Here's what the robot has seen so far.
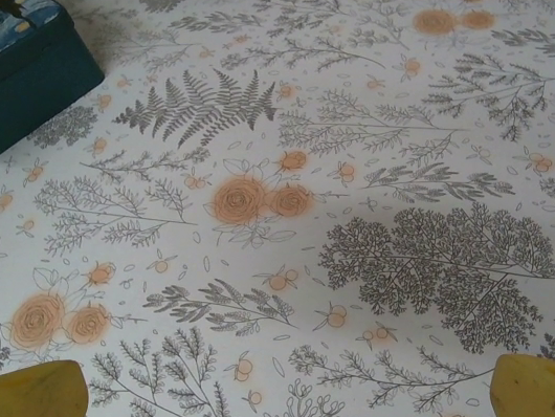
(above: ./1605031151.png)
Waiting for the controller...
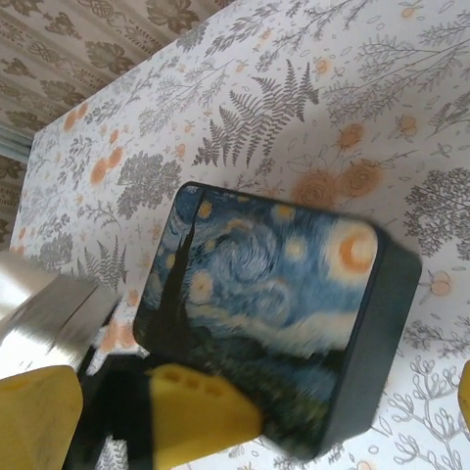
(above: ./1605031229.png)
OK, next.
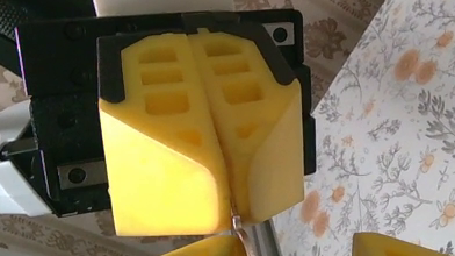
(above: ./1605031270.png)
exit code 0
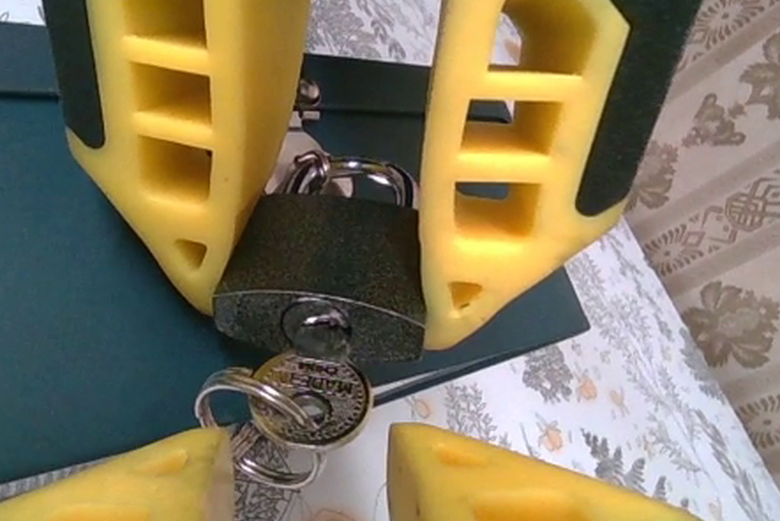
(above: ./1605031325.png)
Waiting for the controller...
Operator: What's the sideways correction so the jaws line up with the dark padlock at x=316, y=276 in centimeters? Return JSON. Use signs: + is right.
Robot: {"right_cm": 0.1}
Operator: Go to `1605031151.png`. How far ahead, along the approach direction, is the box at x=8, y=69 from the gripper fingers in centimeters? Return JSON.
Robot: {"value_cm": 30.7}
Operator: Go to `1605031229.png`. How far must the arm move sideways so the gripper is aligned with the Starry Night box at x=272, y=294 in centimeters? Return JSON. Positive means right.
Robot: {"right_cm": 0.4}
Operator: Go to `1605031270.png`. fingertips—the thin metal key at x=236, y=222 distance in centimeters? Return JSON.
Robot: {"value_cm": 1.4}
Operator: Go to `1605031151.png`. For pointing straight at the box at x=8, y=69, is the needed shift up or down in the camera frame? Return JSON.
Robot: {"value": "up"}
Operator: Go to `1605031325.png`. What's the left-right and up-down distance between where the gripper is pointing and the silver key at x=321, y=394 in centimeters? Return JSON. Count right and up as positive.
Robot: {"right_cm": 0.1, "up_cm": 0.6}
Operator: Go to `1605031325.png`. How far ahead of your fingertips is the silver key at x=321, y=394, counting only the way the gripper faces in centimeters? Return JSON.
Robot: {"value_cm": 0.6}
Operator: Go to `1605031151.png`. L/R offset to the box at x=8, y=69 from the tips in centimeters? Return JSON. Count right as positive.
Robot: {"right_cm": -23.8}
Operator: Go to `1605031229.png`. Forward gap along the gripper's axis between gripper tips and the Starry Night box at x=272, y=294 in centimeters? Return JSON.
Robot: {"value_cm": 11.5}
